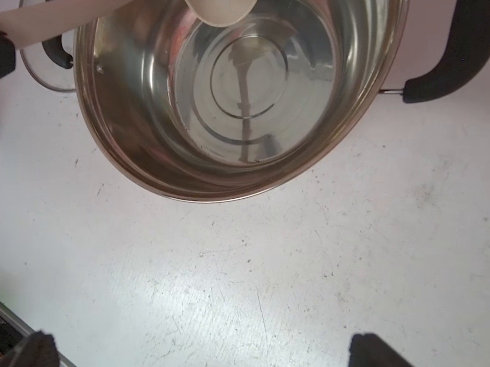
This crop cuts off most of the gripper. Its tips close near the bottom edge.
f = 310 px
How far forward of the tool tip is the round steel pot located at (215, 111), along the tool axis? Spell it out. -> twenty-nine centimetres
